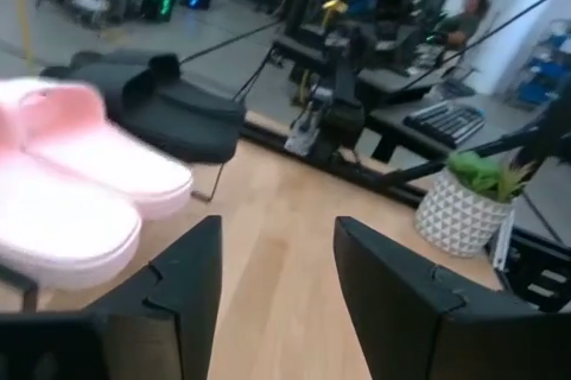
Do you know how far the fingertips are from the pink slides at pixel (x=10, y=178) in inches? The gap between the jaw tips and the pink slides at pixel (x=10, y=178) is about 9.0 in.
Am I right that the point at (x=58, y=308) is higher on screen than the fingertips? No.
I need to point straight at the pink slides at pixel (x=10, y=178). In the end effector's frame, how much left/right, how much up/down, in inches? The in-plane displacement from the gripper axis to the pink slides at pixel (x=10, y=178) amounts to 6.8 in left and 1.5 in down.
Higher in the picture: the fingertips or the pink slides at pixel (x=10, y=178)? The pink slides at pixel (x=10, y=178) is higher in the picture.
